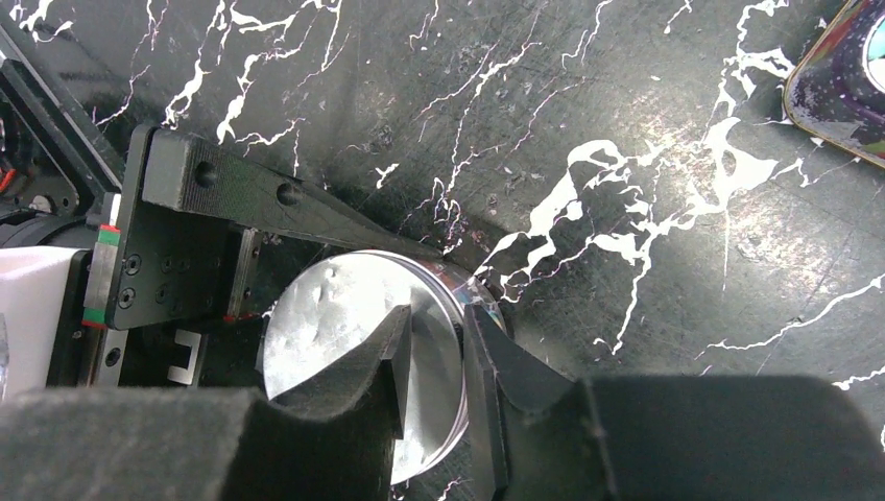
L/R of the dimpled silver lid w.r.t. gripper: left
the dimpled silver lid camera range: 16.2cm
